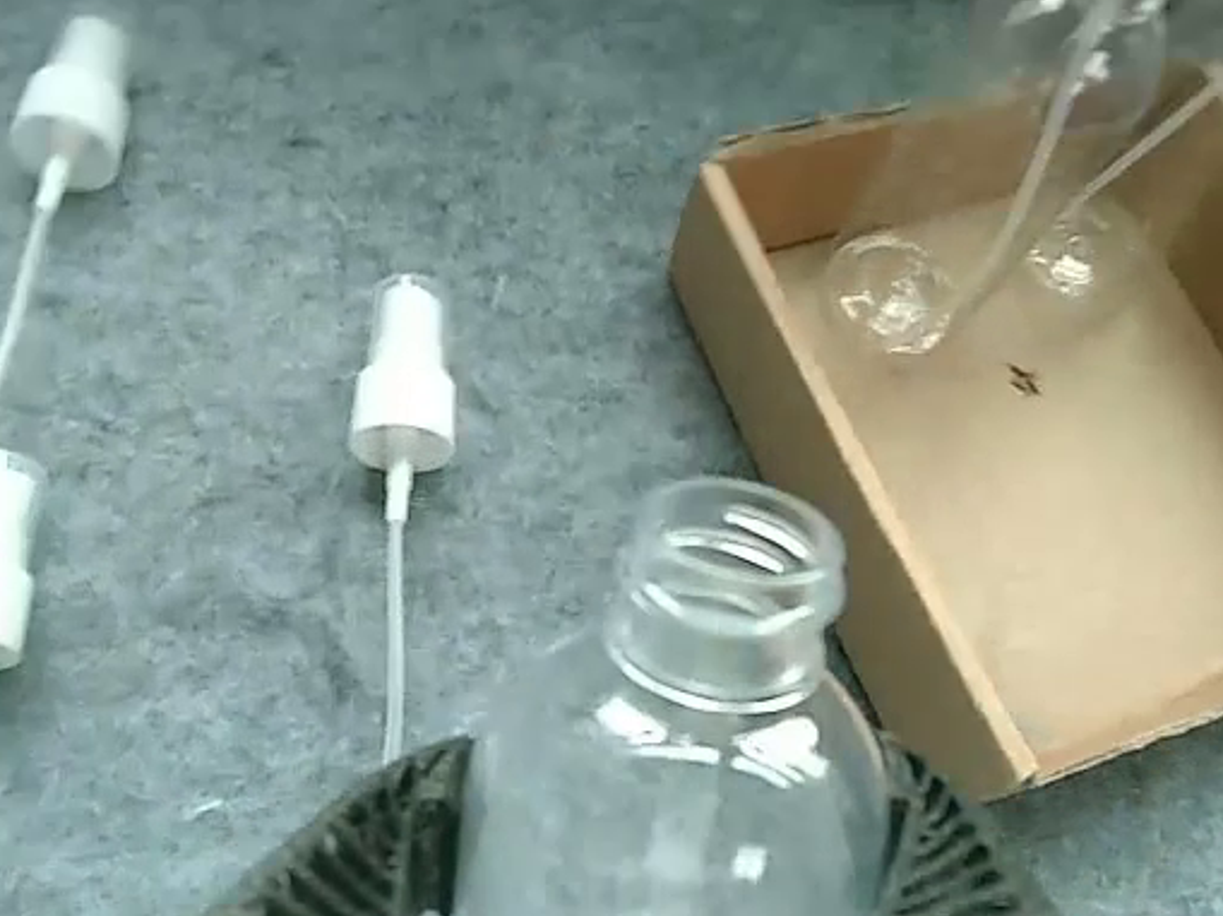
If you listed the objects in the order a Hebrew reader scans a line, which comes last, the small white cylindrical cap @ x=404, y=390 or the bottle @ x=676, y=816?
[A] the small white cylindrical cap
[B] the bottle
A
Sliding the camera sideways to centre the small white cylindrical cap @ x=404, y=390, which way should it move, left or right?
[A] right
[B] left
B
